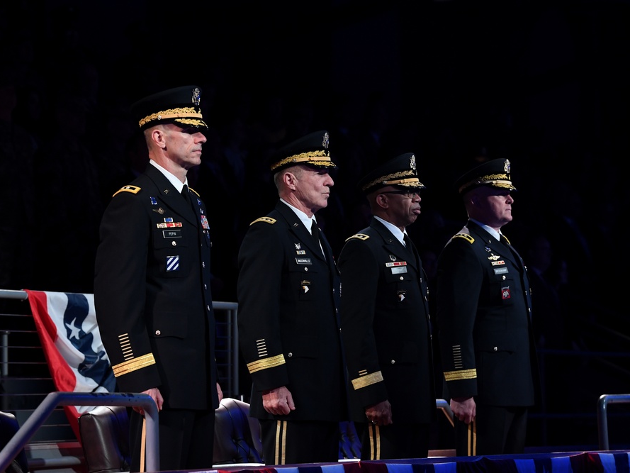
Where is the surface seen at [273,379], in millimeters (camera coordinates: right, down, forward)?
(-160, 557, 8805)

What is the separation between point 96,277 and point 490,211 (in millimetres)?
3913

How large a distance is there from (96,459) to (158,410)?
2377 millimetres

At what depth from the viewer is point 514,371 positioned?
10.7 metres

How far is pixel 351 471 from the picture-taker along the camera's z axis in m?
6.77

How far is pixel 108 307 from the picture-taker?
299 inches

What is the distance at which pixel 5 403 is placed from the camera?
11521mm

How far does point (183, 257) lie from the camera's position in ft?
26.3

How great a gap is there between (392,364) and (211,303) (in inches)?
84.7

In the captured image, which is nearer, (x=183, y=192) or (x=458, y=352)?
(x=183, y=192)

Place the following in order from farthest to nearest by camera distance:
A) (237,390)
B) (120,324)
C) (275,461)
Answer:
(237,390) → (275,461) → (120,324)

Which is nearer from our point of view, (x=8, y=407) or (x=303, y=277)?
(x=303, y=277)

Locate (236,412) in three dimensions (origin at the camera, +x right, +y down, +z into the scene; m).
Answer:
(-0.39, 0.88, 11.34)

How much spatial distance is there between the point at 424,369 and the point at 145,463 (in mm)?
3401

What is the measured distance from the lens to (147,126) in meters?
8.36

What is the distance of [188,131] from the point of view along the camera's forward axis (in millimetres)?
8299

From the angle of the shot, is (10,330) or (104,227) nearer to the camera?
(104,227)

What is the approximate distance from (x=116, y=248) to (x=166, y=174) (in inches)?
24.9

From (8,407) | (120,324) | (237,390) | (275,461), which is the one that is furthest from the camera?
(237,390)

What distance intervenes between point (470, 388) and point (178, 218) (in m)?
2.62

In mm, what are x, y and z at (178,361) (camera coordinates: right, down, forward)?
(-470, 429, 7779)

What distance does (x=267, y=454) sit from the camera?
9009mm

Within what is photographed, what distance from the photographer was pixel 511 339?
10.8 m
